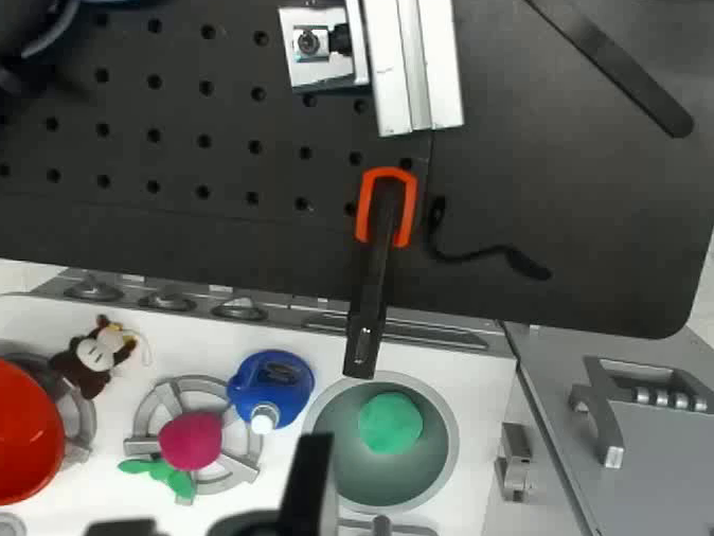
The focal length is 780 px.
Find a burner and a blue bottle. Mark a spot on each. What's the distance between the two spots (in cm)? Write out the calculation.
Burner: at (74, 408), depth ≈ 77.6 cm
Blue bottle: at (271, 381), depth ≈ 72.3 cm
Difference in the image plane ≈ 20.8 cm
Depth difference = 77.6 - 72.3 = 5.3 cm
Total distance = √(difference in the image plane² + depth difference²) = √(20.8² + 5.3²) = 21.5 cm
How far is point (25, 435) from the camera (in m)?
0.767
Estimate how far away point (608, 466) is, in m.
0.612
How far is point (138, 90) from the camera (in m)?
0.412
